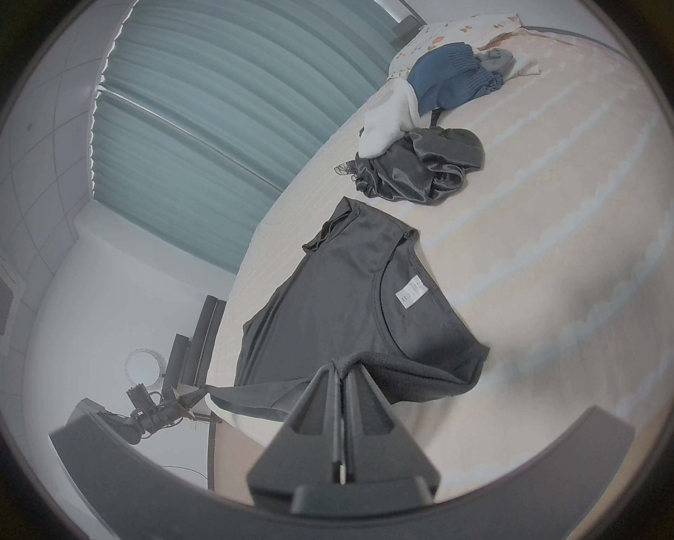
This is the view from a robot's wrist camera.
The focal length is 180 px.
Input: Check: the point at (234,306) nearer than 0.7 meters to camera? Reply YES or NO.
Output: NO.
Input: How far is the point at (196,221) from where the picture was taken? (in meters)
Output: 1.77 meters.
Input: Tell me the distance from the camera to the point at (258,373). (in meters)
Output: 0.37 meters.
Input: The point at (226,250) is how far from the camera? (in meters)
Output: 2.19 meters.
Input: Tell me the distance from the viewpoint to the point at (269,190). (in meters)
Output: 1.64 meters.
